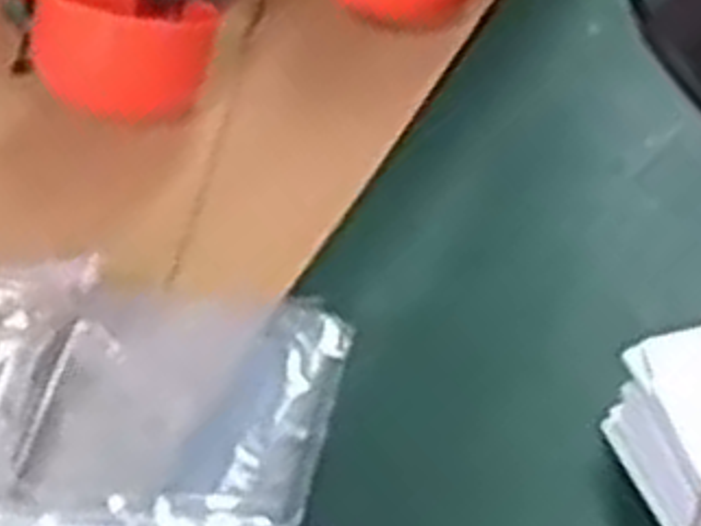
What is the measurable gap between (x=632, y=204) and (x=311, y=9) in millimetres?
155

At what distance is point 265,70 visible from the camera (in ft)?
2.072

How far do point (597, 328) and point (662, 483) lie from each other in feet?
0.203

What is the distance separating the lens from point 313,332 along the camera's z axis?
547 mm

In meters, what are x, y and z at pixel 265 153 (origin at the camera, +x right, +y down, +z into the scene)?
(-0.030, -0.038, 0.607)

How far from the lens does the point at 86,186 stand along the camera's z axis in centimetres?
60.4

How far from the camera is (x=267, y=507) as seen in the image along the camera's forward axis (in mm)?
510

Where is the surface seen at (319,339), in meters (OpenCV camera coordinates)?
(-0.009, 0.024, 0.546)

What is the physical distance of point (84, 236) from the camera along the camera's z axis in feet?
1.939

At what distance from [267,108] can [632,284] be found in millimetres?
153

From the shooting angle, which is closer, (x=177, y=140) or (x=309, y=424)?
(x=309, y=424)

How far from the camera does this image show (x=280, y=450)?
1.709ft

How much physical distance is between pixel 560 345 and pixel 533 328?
1.1 centimetres

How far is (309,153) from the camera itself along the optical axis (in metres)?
0.604

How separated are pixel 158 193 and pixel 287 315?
0.081 m

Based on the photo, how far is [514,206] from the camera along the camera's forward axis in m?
0.579

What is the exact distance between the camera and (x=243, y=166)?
1.984 feet

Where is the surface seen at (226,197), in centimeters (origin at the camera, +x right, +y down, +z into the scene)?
(-4.2, -2.2, 59.4)

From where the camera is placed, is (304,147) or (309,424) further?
(304,147)

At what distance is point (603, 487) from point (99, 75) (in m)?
0.222
